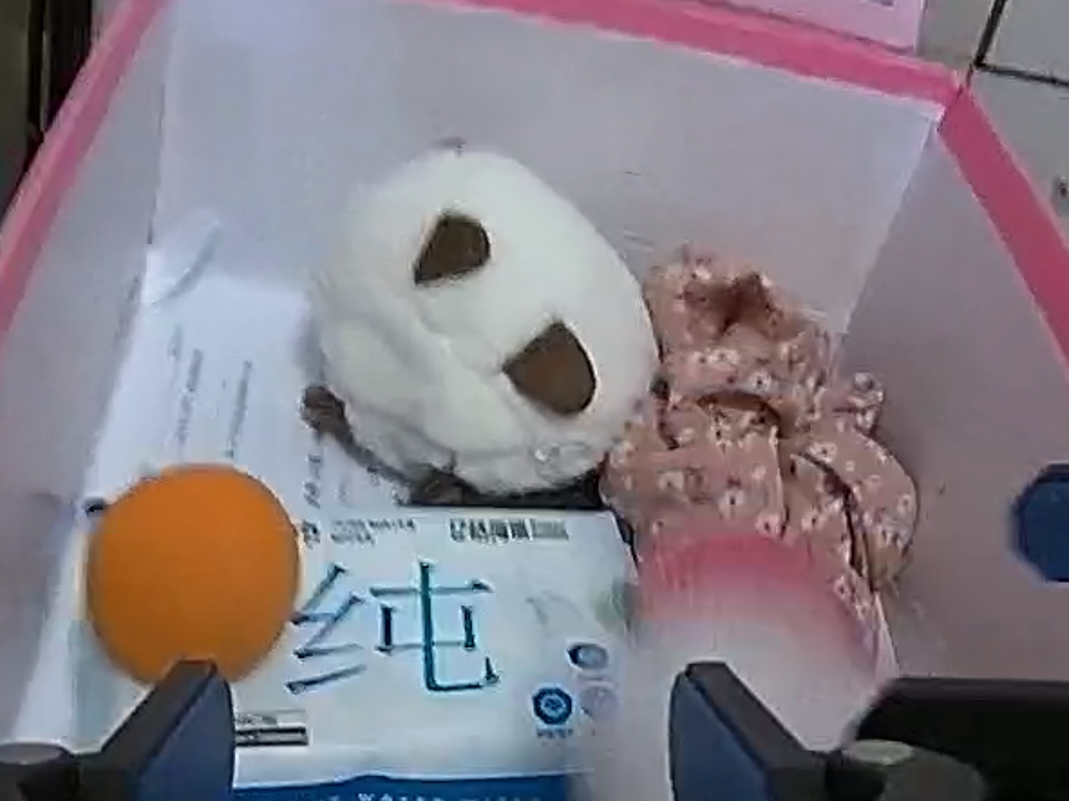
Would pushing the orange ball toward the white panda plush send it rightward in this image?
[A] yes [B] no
A
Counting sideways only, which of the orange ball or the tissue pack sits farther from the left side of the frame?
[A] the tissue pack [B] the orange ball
A
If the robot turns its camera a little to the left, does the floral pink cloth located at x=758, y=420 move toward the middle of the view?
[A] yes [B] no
B
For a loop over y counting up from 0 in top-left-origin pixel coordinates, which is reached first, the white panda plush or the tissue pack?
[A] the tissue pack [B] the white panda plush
B
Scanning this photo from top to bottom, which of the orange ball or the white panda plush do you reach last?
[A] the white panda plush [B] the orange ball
B
